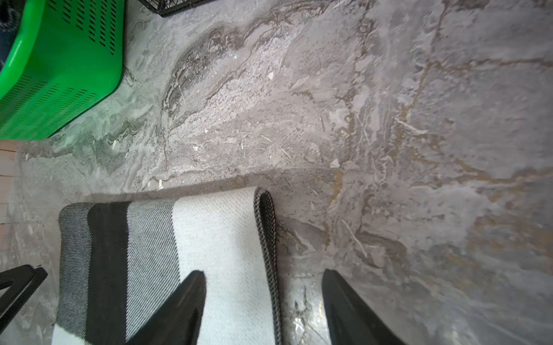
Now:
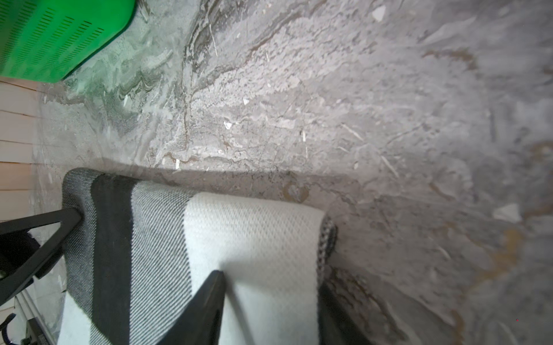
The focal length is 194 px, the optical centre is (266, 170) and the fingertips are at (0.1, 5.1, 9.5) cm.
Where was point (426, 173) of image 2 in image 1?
[301, 152]
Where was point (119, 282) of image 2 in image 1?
[115, 289]
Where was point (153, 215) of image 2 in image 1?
[147, 220]
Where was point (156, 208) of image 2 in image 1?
[150, 214]
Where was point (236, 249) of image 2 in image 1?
[209, 223]
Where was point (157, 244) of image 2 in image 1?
[150, 243]
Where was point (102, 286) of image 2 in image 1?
[97, 300]
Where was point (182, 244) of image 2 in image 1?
[171, 234]
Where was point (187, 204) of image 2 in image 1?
[174, 204]
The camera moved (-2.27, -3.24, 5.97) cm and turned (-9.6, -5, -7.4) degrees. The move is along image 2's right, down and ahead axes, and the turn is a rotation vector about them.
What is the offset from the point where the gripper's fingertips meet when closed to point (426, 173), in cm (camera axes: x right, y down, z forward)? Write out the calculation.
Same point in image 1: (301, 152)
Lens distortion: small
Corrected for the turn = (301, 152) rotated by (9.6, 5, 7.4) degrees = (324, 124)
Shift in x = 324 - 426 = -102 px
Pixels from centre = 324 - 266 = 58 px
Depth = (focal length × move right - pixels from centre × move ahead) / shift = (194 × (-2.27) - 58 × 5.97) / (-102) = (-440.38 - 346.26) / (-102) = -786.64 / (-102) = 7.7 cm
Right of the camera = (x - centre x) × depth / focal length = (426 - 266) × 7.7 / 194 = 6.4 cm
Down from the camera = (y - centre y) × depth / focal length = (173 - 170) × 7.7 / 194 = 0.1 cm
From the fingertips = (right, down, depth) - fingertips = (6.4, 0.1, 7.7) - (0.1, 5.1, 9.5) = (6.3, -5.0, -1.8) cm
Between the fingers? no
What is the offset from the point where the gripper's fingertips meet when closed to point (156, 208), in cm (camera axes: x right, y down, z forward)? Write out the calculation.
Same point in image 1: (150, 214)
Lens distortion: small
Corrected for the turn = (150, 214) rotated by (9.6, 5, 7.4) degrees = (171, 166)
Shift in y = 166 - 208 = -42 px
Pixels from centre = 166 - 170 = -4 px
Depth = (focal length × move down - pixels from centre × move ahead) / shift = (194 × (-3.24) - (-4) × 5.97) / (-42) = (-628.56 - (-23.88)) / (-42) = -604.68 / (-42) = 14.4 cm
Right of the camera ≈ -8.2 cm
Down from the camera ≈ 2.6 cm
From the fingertips = (right, down, depth) - fingertips = (-8.2, 2.6, 14.4) - (0.1, 5.1, 9.5) = (-8.3, -2.5, 4.9) cm
Between the fingers? no
